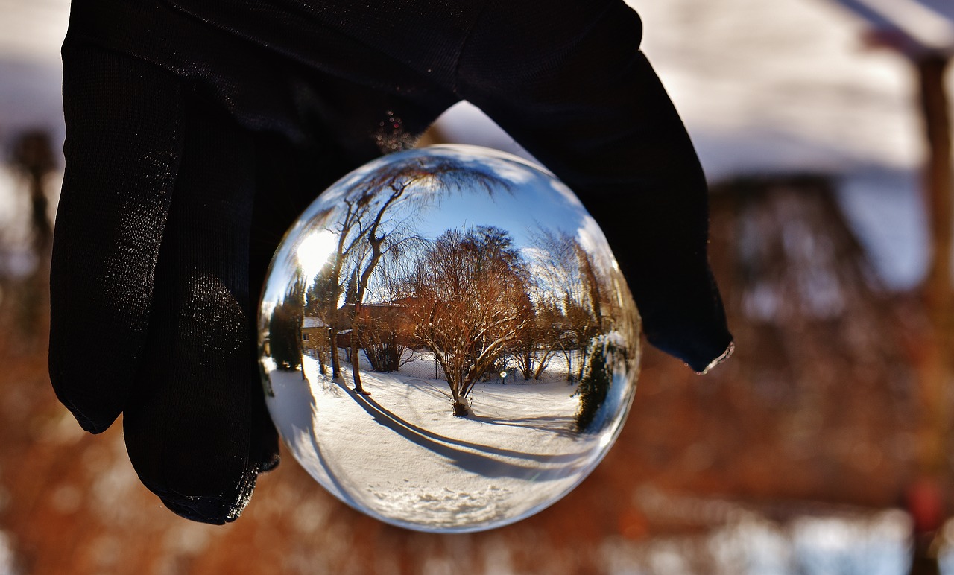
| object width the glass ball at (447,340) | 8.0 centimetres |
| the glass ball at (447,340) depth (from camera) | 23.6 centimetres |
